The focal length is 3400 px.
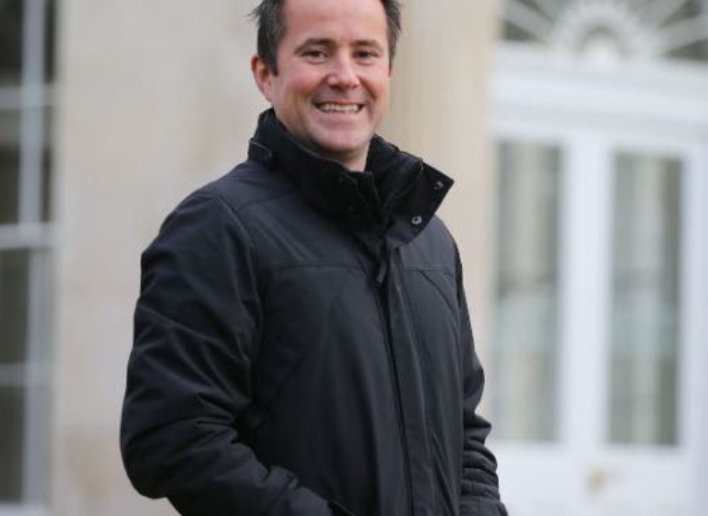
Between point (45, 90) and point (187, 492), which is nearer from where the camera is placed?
point (187, 492)

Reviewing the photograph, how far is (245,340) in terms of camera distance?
5419mm

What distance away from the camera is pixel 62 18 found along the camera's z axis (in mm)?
13436

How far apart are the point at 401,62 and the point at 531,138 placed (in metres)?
1.45

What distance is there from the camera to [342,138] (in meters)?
5.76

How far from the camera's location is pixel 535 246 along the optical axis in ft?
46.0

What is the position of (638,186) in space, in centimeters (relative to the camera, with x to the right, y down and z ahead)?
(120, -30, 1437)

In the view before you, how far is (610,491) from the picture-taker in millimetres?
14039

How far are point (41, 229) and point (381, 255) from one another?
815 cm

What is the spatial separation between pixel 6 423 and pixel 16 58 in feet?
4.95

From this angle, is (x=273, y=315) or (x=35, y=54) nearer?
(x=273, y=315)

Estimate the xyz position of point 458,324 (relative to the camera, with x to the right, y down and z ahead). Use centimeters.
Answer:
(19, 12, 612)

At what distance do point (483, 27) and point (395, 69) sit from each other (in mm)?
592

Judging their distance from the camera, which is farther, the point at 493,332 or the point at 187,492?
the point at 493,332

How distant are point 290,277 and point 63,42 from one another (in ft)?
25.9

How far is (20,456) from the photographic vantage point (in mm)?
13802

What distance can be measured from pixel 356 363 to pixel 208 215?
1.12 feet

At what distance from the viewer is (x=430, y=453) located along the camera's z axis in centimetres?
568

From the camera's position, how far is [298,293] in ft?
18.2

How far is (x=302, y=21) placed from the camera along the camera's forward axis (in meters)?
5.79

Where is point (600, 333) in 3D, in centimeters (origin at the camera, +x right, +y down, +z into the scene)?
(103, 32, 1416)
